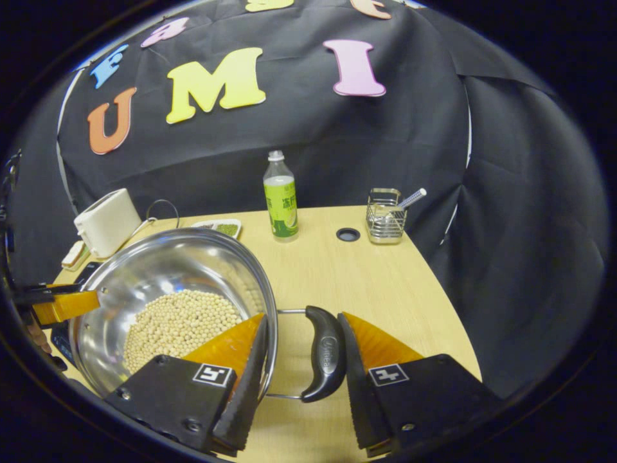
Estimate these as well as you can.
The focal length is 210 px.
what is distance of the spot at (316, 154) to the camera approximately 62.9 cm
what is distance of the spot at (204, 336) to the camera approximately 16.1 cm
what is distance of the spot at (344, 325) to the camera approximately 11.6 cm
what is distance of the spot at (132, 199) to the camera approximately 61.7 cm
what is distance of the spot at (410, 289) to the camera approximately 31.3 cm
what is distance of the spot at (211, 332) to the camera approximately 16.8 cm
